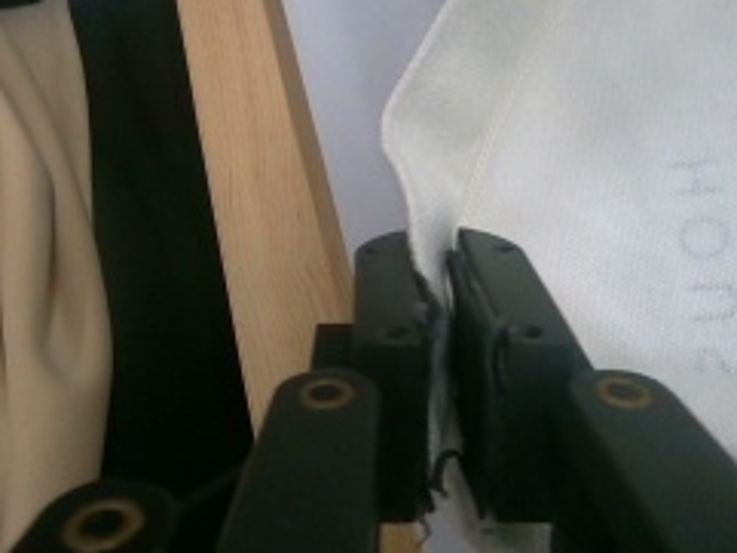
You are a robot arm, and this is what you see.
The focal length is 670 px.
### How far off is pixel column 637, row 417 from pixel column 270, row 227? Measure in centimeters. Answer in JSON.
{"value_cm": 13.6}

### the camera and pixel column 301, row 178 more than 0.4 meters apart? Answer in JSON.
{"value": false}

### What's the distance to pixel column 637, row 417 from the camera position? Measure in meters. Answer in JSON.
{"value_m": 0.068}

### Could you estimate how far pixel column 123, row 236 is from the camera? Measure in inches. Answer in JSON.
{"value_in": 10.7}

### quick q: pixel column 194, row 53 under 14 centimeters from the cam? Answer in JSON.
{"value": false}

